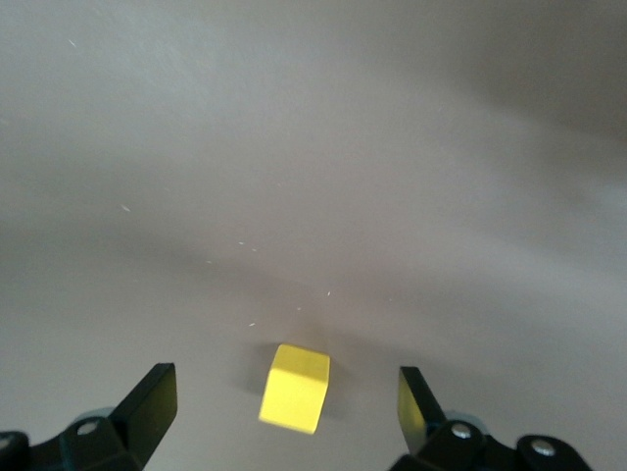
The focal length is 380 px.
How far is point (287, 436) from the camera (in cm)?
37.6
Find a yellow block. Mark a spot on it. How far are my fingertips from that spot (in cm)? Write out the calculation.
Where the fingertips would meet: pixel (290, 375), depth ≈ 16.4 cm
Yellow block: pixel (297, 385), depth ≈ 31.0 cm
Ahead = object depth - fingertip depth = 31.0 - 16.4 = 14.6 cm
Right of the fingertips ≈ -0.4 cm
Down from the fingertips ≈ 6.1 cm
Total distance = sqrt(ahead^2 + right^2 + down^2) = sqrt(14.6^2 + (-0.4)^2 + 6.1^2) = 15.8 cm
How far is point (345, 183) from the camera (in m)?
0.326
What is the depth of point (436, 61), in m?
0.304
